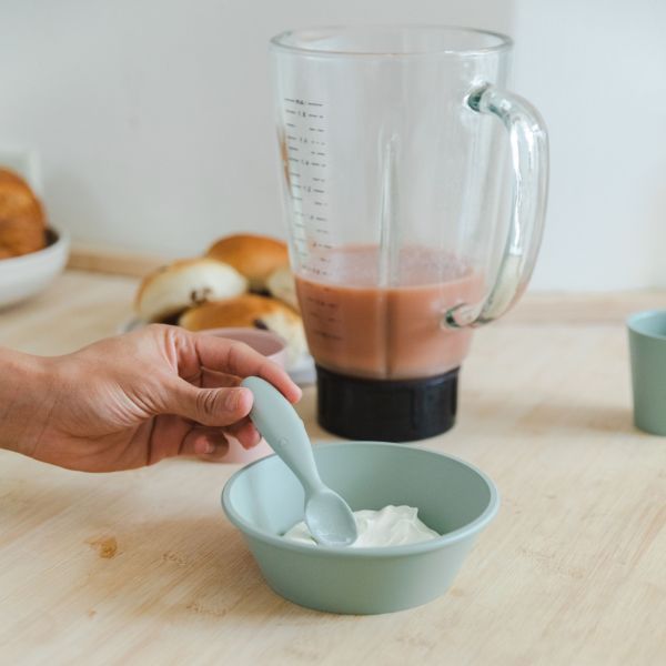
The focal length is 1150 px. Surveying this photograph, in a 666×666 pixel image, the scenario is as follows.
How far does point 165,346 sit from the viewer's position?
2.72 ft

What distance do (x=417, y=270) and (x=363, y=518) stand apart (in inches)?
9.2

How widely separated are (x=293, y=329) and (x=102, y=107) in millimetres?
515

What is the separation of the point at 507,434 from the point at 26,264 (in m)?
0.58

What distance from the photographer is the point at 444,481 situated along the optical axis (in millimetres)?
761

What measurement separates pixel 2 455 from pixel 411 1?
0.62m

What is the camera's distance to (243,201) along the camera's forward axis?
1.35 m

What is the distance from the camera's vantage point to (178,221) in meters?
1.40

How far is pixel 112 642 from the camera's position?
2.15ft

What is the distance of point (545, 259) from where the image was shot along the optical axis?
1.22 meters

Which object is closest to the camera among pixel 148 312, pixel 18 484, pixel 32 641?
pixel 32 641

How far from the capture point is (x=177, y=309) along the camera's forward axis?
1.10 meters

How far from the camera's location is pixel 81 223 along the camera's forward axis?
148 cm

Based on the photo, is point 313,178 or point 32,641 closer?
point 32,641

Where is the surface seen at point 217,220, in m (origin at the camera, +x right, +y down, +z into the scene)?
(-0.14, -0.14, 1.38)

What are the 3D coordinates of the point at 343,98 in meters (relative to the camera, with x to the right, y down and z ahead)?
(0.01, -0.18, 0.87)

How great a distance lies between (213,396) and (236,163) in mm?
632

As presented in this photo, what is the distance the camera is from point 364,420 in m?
0.93

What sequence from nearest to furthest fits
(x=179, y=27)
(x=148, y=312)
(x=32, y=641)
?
(x=32, y=641), (x=148, y=312), (x=179, y=27)

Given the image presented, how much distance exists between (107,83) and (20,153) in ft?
0.45

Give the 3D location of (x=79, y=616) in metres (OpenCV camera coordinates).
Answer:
(-0.15, 0.17, 0.68)

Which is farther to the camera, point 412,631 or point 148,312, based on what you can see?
point 148,312

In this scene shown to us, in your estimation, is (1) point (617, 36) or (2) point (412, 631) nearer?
(2) point (412, 631)
